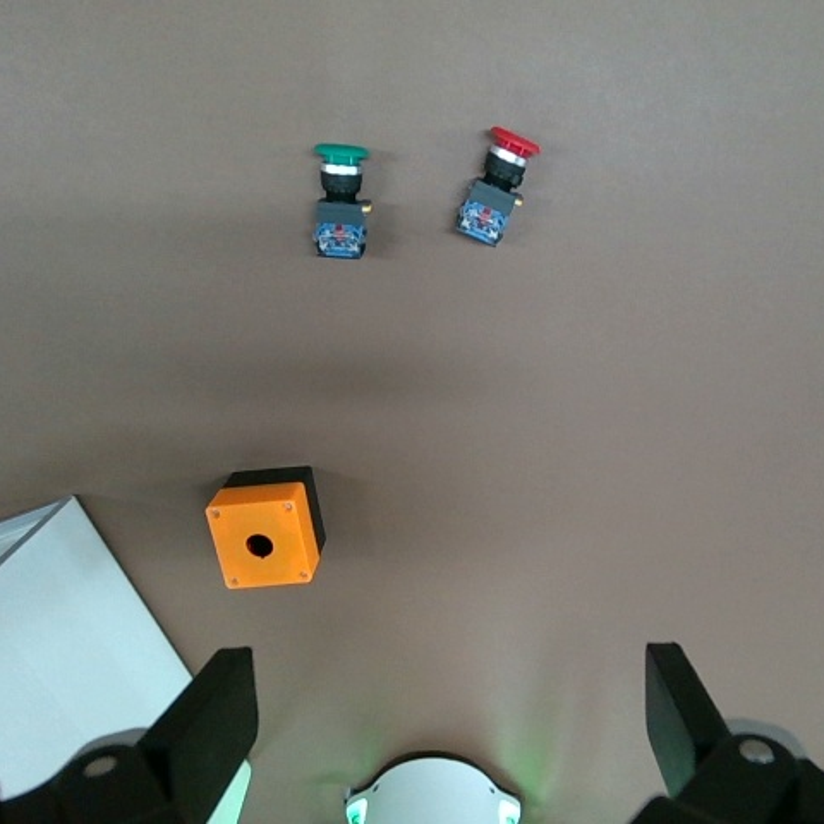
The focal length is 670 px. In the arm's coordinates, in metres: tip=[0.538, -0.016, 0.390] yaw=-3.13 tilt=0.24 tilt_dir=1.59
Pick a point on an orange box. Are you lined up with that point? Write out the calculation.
Orange box: pixel (263, 514)
Going straight down, the gripper lands at: (475, 318)
Error right in the image ~ -0.169 m
Error up in the image ~ -0.141 m
Image right, in the arm's axes = (cos(yaw), sin(yaw)) = (cos(-3.13), sin(-3.13)) = (-1.000, -0.012)
Image up, in the arm's axes = (-sin(yaw), cos(yaw)) = (0.012, -1.000)
Move = error right * image right + error up * image up = -0.169 * (-1.000, -0.012) + (-0.141) * (0.012, -1.000) = (0.167, 0.143) m
New position = tip + move = (0.538, -0.016) + (0.167, 0.143) = (0.705, 0.127) m
Distance to move = sqrt(0.167**2 + 0.143**2) = 0.220 m
Lined up (within 0.02 m)? 0.220 >= 0.02, so no
